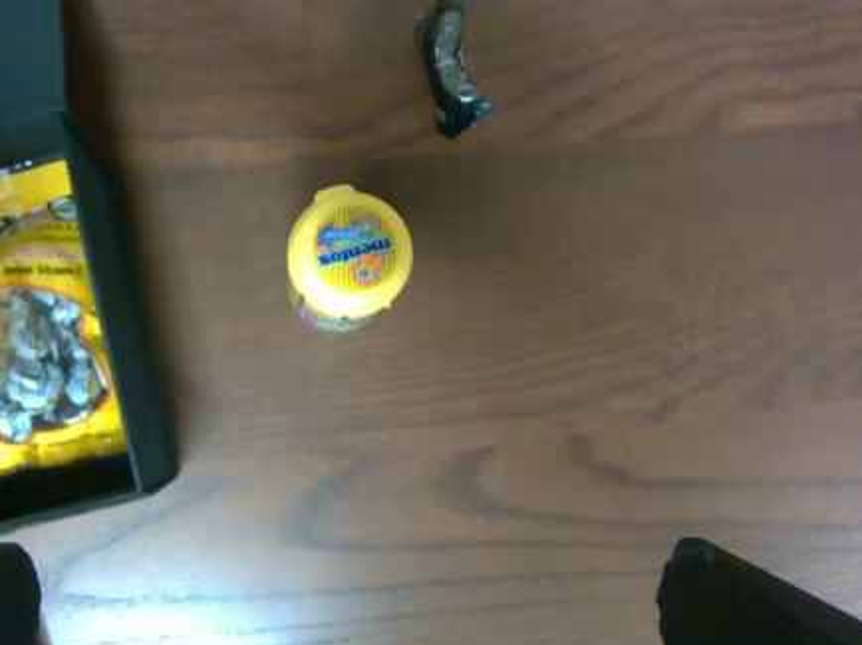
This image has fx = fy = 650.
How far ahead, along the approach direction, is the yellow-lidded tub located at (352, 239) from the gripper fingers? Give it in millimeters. I'd say 209 millimeters.
